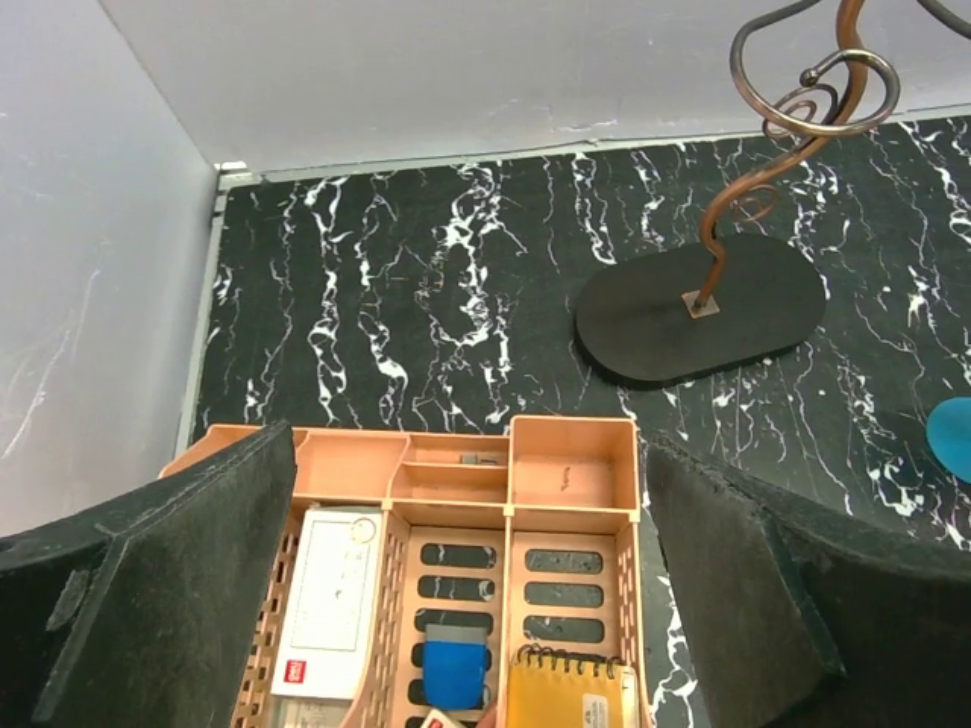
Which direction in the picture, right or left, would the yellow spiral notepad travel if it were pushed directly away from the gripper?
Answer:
Right.
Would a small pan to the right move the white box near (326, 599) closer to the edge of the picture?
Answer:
Yes.
